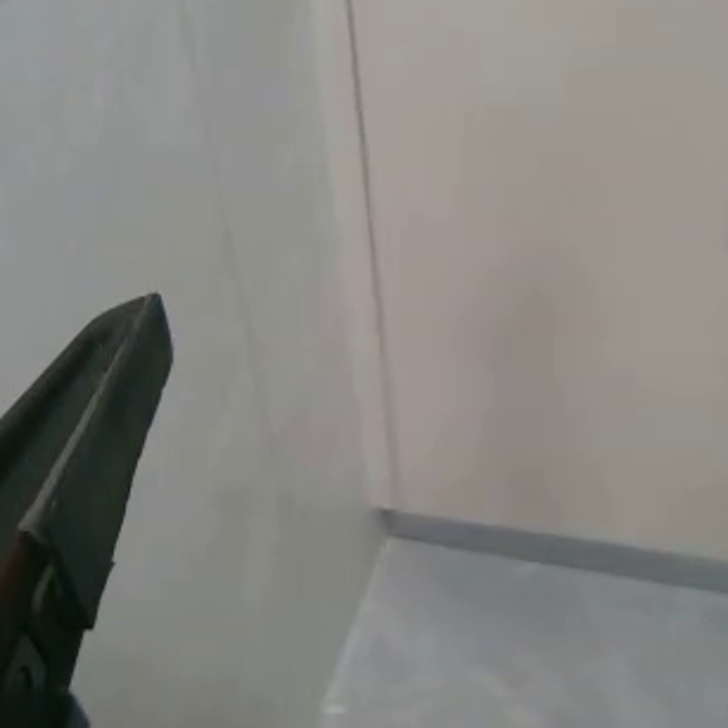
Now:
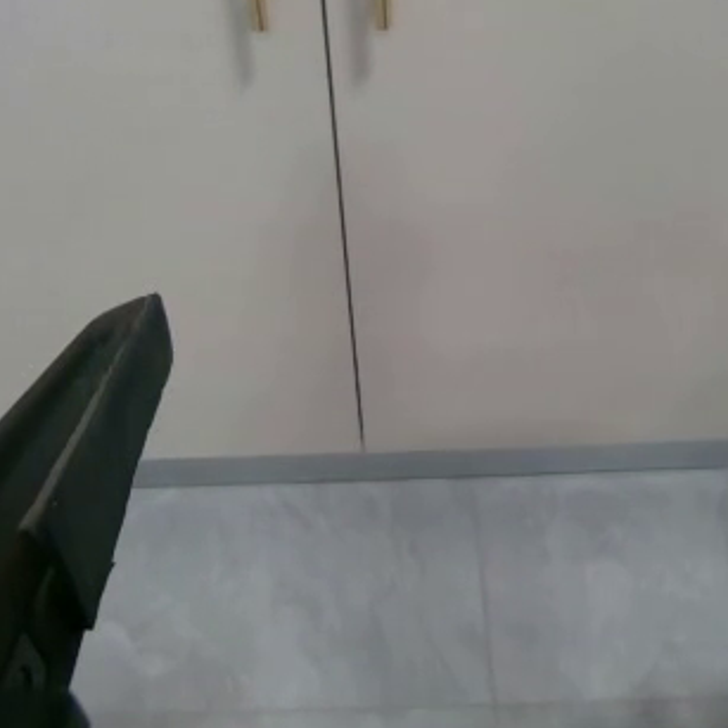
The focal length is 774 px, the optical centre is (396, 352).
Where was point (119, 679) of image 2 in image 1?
[502, 721]
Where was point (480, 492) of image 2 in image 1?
out of view
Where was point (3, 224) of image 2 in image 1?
[502, 325]
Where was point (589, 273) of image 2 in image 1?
out of view
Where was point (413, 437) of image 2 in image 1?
out of view
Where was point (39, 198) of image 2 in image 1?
[538, 308]
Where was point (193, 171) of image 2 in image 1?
[670, 302]
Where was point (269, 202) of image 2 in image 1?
[725, 333]
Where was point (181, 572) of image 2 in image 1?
[548, 638]
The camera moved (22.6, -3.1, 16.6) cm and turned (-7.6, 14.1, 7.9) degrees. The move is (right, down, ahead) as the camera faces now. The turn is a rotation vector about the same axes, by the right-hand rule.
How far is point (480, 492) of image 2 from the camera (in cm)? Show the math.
Match in image 1: out of view, so can't triangulate
Estimated depth: about 94.4 cm
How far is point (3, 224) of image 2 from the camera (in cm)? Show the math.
Match in image 1: (502, 325)
Lens distortion: small
Without the rotation = (502, 325) rotated by (7.6, -14.1, -7.9) degrees = (299, 220)
Shift in x = 299 - 3 = 296 px
Pixels from centre = 299 - 396 = -97 px
Depth = (focal length * move right - pixels from centre * move ahead) / shift = (774 * 22.6 - (-97) * 16.6) / 296 = (17492.4 - (-1610.2)) / 296 = 19102.6 / 296 = 64.5 cm
